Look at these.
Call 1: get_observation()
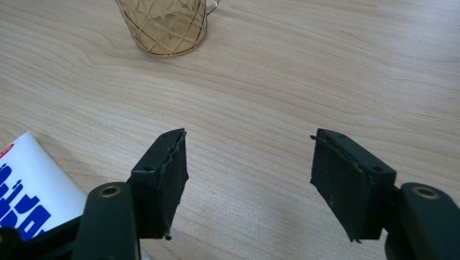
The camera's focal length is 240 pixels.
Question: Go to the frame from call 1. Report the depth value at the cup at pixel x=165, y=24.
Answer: Approx. 189 millimetres

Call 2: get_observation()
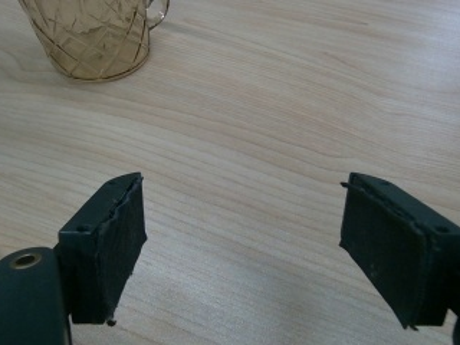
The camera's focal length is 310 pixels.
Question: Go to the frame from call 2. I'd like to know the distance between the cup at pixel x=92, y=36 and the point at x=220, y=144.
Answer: Approx. 102 millimetres

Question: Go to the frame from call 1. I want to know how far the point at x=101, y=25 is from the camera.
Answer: Approx. 241 millimetres

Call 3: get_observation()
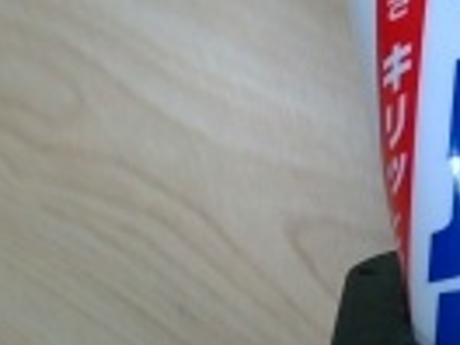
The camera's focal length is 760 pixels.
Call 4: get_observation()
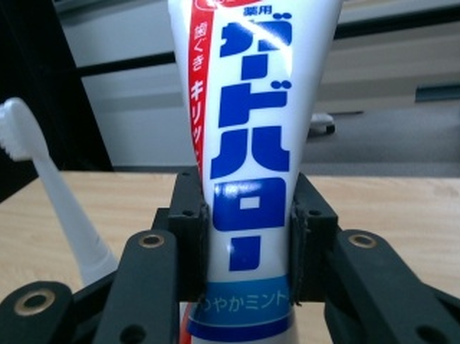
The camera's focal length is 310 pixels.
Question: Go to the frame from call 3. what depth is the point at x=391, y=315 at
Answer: Approx. 85 millimetres

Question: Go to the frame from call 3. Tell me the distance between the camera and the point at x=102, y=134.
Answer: Approx. 166 millimetres

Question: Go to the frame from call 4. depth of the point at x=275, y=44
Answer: Approx. 85 millimetres

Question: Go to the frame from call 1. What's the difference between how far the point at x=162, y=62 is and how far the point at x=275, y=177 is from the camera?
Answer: Approx. 61 millimetres

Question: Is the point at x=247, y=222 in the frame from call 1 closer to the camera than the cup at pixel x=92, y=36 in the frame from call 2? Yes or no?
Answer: Yes

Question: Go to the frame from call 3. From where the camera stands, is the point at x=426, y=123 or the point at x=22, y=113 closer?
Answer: The point at x=426, y=123

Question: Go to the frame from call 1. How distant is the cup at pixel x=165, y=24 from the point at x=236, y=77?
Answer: Approx. 71 millimetres

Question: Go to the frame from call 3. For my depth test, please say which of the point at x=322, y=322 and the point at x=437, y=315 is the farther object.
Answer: The point at x=322, y=322

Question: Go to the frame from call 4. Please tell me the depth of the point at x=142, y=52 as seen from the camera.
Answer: Approx. 1453 millimetres

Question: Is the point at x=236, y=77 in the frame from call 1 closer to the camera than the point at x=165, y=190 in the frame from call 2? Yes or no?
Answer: No

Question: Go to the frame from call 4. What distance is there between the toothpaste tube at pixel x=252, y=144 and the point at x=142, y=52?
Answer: Approx. 1537 millimetres

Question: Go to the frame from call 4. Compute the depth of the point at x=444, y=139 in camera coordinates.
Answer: Approx. 1528 millimetres

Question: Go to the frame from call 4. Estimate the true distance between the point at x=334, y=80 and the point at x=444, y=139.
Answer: Approx. 699 millimetres

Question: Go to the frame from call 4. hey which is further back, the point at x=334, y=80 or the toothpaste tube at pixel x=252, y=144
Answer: The point at x=334, y=80

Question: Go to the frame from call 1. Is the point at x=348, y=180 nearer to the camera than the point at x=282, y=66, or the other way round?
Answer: The point at x=348, y=180

